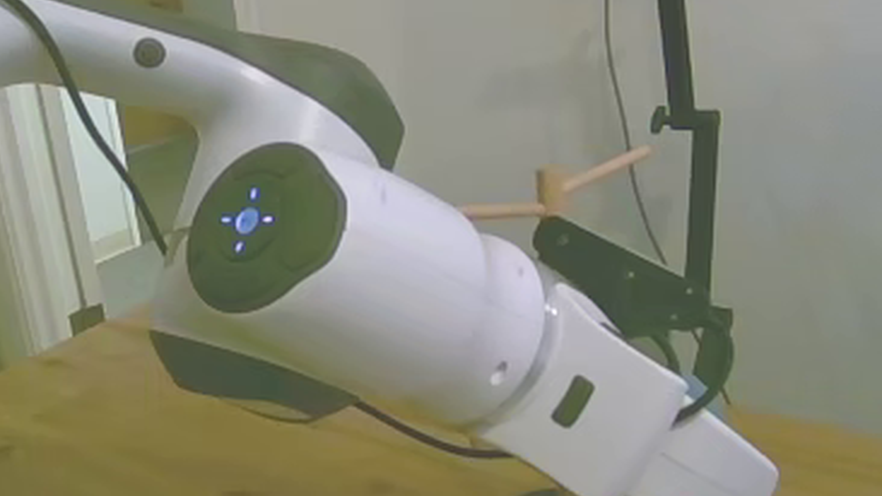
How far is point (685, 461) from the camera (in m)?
0.381
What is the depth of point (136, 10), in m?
0.427
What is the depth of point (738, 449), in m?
0.386
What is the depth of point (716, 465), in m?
0.384
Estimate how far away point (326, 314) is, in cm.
33.5
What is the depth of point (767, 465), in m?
0.397
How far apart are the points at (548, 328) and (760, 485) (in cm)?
11.3
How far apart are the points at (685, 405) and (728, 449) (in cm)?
2.5
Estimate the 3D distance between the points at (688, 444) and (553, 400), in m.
0.055
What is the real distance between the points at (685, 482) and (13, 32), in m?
0.334
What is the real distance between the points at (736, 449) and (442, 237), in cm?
15.5
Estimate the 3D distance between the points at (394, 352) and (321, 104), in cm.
13.9
